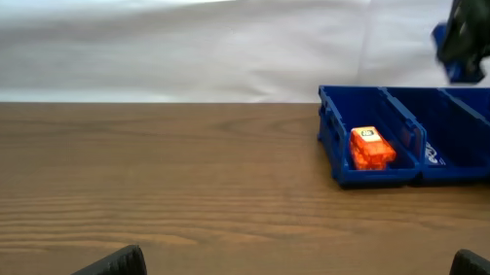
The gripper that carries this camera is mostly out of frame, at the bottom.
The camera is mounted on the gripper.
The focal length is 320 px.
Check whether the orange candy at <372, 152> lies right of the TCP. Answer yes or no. Yes.
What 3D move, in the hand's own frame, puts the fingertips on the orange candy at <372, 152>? Right by 0.083 m, then down by 0.104 m, then forward by 0.290 m.
